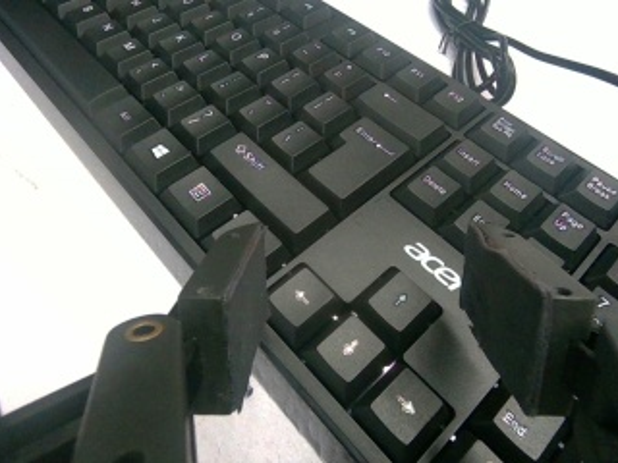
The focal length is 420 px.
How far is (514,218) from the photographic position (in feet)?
0.426

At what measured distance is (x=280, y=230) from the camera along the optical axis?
12.9cm

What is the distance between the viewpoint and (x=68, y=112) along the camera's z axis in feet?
0.532

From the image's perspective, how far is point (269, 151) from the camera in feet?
0.486

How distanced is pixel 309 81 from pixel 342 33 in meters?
0.036

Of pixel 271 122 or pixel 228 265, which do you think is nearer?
pixel 228 265

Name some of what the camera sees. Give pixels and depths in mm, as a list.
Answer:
- arrow keys (350, 338): 108 mm

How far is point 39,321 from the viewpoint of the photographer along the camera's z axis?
0.131 metres

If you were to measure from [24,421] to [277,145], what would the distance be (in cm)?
10.7

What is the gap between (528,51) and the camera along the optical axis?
165 mm

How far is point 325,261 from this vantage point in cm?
12.4

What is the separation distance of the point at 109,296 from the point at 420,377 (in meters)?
0.098

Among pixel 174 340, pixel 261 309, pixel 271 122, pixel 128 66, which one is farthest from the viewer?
pixel 128 66

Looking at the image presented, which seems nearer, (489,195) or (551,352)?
(551,352)

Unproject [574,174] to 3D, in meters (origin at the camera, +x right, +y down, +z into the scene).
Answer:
(0.092, -0.020, 0.141)

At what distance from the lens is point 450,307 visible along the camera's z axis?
11.6cm

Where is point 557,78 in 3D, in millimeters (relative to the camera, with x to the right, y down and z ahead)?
(125, -77, 204)

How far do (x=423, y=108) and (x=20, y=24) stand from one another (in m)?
0.180
